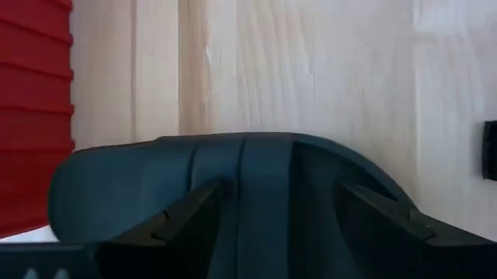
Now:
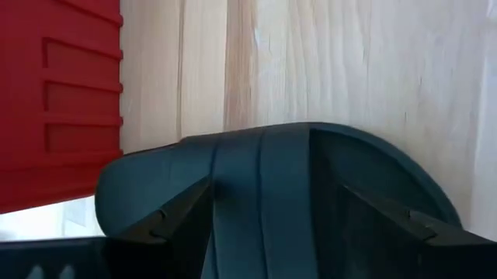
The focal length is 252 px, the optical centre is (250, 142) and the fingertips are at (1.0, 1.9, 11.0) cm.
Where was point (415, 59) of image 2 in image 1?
[356, 70]
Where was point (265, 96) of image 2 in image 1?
[219, 107]
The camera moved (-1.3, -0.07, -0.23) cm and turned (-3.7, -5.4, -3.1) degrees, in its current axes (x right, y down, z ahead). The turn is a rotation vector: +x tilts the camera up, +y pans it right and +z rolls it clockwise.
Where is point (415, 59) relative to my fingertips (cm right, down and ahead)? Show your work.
In image 1: (356, 70)
Lens distortion: small
Corrected for the turn = (356, 70) rotated by (3.7, 5.4, 3.1) degrees = (392, 55)
Disparity in x = 392 - 415 = -23 px
Pixels from centre = 392 - 250 = 142 px
Depth = (focal length * move right - pixels from centre * move ahead) / disparity = (252 * (-1.3) - 142 * (-0.23)) / (-23) = (-327.6 - (-32.66)) / (-23) = -294.94 / (-23) = 12.8 cm
Right of the camera = (x - centre x) * depth / focal length = (415 - 250) * 12.8 / 252 = 8.4 cm
Down from the camera = (y - centre y) * depth / focal length = (59 - 142) * 12.8 / 252 = -4.2 cm
Offset = (right, down, depth) - fingertips = (8.4, -4.2, 12.8) - (1.0, 1.9, 11.0) = (7.4, -6.1, 1.8) cm
Would closing now pinch that exact spot? no
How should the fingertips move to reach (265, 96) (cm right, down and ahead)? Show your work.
In image 1: (219, 107)
Lens distortion: small
Corrected for the turn = (219, 107) rotated by (3.7, 5.4, 3.1) degrees = (245, 90)
Disparity in x = 245 - 265 = -20 px
Pixels from centre = 245 - 250 = -5 px
Depth = (focal length * move right - pixels from centre * move ahead) / disparity = (252 * (-1.3) - (-5) * (-0.23)) / (-20) = (-327.6 - 1.15) / (-20) = -328.75 / (-20) = 16.4 cm
Right of the camera = (x - centre x) * depth / focal length = (265 - 250) * 16.4 / 252 = 1.0 cm
Down from the camera = (y - centre y) * depth / focal length = (96 - 142) * 16.4 / 252 = -3.0 cm
Offset = (right, down, depth) - fingertips = (1.0, -3.0, 16.4) - (1.0, 1.9, 11.0) = (0.0, -4.9, 5.4) cm
Would closing now pinch that exact spot? no
